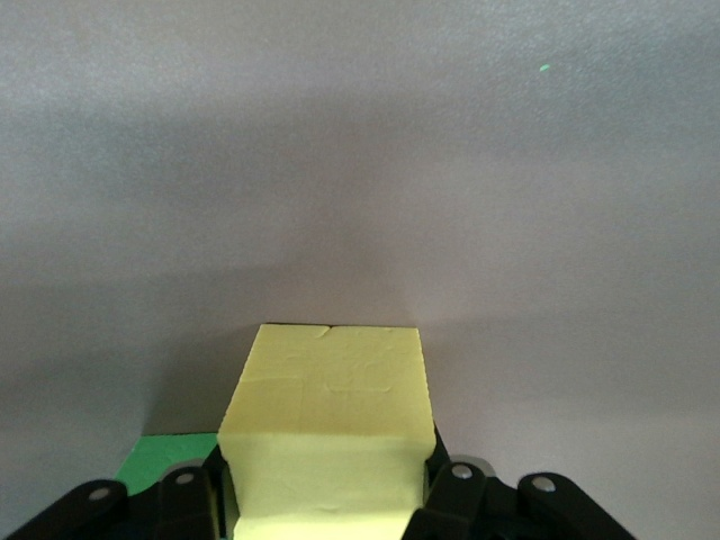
Question: How far off is the surface at [155, 118] from whoever took this picture?
Answer: ~145 millimetres.

Question: farther from camera: the surface at [656, 280] or the surface at [271, 403]?
Answer: The surface at [656, 280].

Question: How much farther into the scene does the surface at [584, 446] lie than the surface at [478, 134]?
Answer: ~47 millimetres.

Question: What distance separates the surface at [62, 171] from the camera?
Answer: ~153 millimetres.

